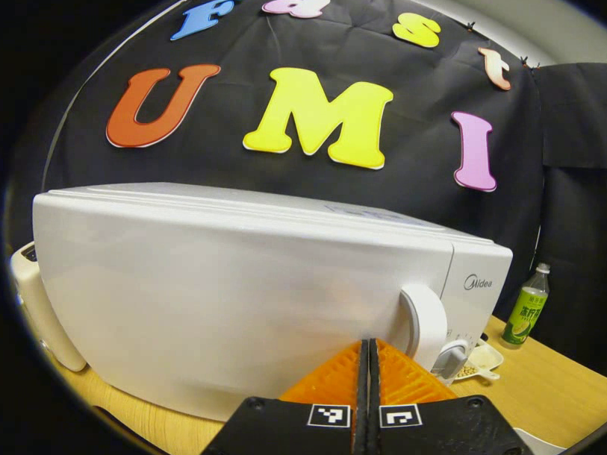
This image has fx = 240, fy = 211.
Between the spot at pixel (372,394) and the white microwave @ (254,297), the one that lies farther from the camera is the white microwave @ (254,297).
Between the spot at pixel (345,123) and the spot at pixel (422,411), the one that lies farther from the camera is the spot at pixel (345,123).
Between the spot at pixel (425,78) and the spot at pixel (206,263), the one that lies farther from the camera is the spot at pixel (425,78).
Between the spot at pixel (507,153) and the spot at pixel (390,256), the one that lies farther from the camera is the spot at pixel (507,153).
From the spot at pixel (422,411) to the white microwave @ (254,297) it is ten centimetres.
